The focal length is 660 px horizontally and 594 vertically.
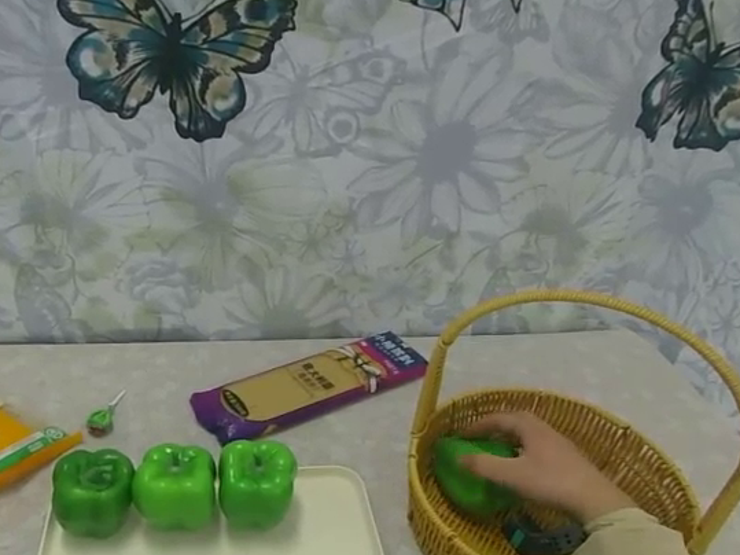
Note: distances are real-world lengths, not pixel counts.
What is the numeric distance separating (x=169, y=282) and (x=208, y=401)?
0.199m

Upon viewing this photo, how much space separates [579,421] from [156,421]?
444 mm

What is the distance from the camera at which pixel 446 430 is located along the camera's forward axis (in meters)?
0.671

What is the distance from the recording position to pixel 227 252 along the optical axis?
0.792 m

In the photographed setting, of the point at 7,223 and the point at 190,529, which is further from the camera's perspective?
the point at 7,223

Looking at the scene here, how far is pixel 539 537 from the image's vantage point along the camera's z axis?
521mm

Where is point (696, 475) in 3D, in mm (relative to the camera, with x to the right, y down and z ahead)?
(342, 234, 733)

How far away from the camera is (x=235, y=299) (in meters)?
0.823

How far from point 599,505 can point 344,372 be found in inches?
12.95

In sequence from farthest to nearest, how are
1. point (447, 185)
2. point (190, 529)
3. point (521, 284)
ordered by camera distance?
point (521, 284) > point (447, 185) > point (190, 529)

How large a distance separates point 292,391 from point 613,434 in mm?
334

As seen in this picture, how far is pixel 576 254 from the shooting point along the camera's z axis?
89.7 cm

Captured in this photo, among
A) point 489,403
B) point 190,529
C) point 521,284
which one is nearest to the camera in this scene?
point 190,529

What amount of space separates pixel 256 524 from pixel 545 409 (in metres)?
0.329

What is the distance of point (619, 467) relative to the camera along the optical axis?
68.4 cm

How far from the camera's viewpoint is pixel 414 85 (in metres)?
0.709

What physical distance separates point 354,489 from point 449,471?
0.097 m

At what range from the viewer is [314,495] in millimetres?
631

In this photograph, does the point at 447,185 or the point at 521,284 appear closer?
the point at 447,185

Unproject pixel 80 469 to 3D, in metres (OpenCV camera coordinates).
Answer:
(-0.250, 0.185, 0.537)

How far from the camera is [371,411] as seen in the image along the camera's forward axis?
752 mm

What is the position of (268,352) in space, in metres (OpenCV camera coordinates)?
(-0.129, 0.106, 0.819)

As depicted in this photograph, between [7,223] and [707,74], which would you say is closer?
[7,223]
